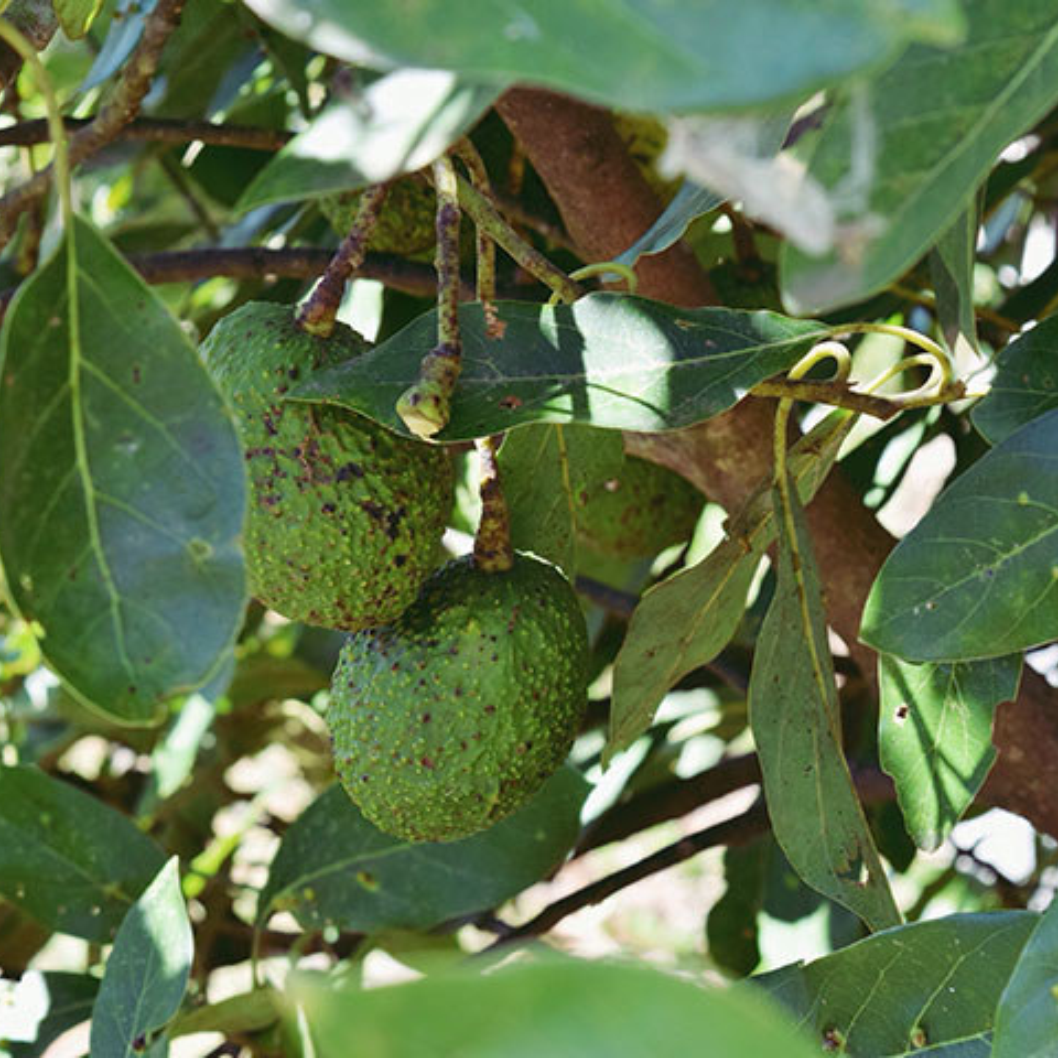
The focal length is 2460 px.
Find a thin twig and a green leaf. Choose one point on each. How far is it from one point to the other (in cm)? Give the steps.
Thin twig: at (124, 135), depth ≈ 87.4 cm
Green leaf: at (576, 364), depth ≈ 63.9 cm
Gap across the image ≈ 17.7 cm
Depth gap = 87.4 - 63.9 = 23.5 cm
Distance = sqrt(gap across the image^2 + depth gap^2) = sqrt(17.7^2 + 23.5^2) = 29.4 cm
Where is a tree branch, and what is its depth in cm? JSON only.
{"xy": [737, 466], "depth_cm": 78.6}
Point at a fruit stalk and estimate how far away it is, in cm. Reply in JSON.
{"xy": [448, 347], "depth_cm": 62.9}
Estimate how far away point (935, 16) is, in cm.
42.6
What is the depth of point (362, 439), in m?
0.667
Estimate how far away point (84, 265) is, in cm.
56.4
